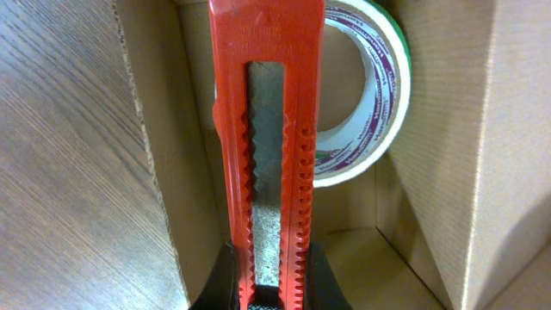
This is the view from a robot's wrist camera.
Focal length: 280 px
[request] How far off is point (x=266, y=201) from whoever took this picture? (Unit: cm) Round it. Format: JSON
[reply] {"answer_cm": 7}
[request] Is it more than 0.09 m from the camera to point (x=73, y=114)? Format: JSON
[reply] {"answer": true}
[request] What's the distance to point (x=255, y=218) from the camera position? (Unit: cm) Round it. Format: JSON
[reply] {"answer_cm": 8}
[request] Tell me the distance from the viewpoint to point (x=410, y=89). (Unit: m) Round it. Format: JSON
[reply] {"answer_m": 0.16}
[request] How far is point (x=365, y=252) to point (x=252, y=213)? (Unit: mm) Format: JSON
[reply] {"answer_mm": 160}
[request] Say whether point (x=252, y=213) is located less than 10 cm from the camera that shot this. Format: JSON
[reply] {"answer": true}
